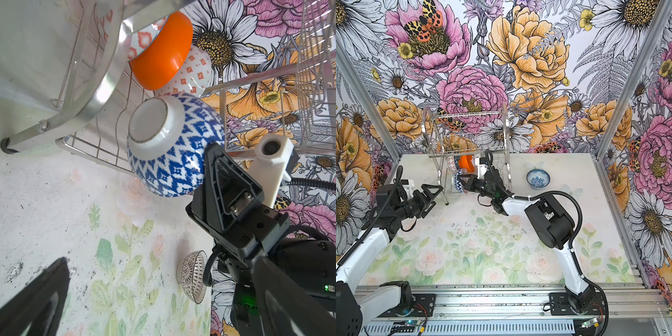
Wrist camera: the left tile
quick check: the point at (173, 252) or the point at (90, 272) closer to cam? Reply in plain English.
The point at (90, 272), by the look of it.
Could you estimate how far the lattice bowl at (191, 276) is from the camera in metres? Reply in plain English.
Maybe 0.451 metres.
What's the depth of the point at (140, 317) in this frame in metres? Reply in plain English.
Maybe 0.366 metres.
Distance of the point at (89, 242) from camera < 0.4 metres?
Yes
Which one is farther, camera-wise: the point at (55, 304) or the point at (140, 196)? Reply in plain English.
I think the point at (140, 196).
